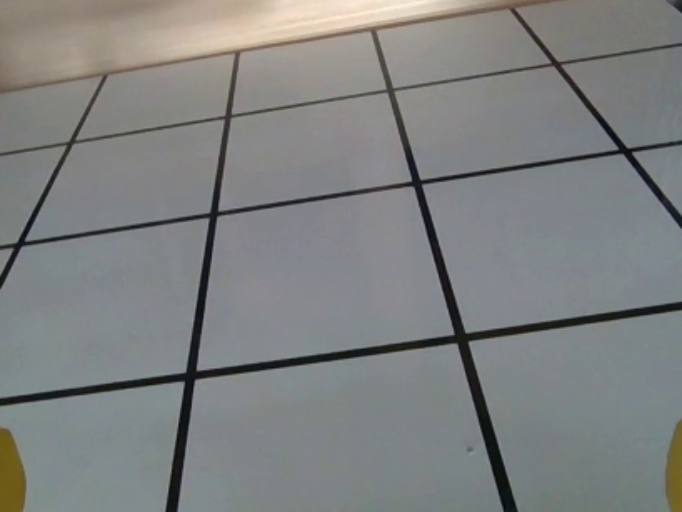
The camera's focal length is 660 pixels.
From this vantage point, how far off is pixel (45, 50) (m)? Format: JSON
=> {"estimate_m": 0.467}
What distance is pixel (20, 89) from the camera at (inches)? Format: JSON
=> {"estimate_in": 18.8}
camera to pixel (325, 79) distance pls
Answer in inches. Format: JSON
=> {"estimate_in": 16.4}
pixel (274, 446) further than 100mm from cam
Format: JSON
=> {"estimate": true}
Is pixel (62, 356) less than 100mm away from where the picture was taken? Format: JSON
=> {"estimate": false}
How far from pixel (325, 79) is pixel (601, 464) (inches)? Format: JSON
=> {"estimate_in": 11.5}
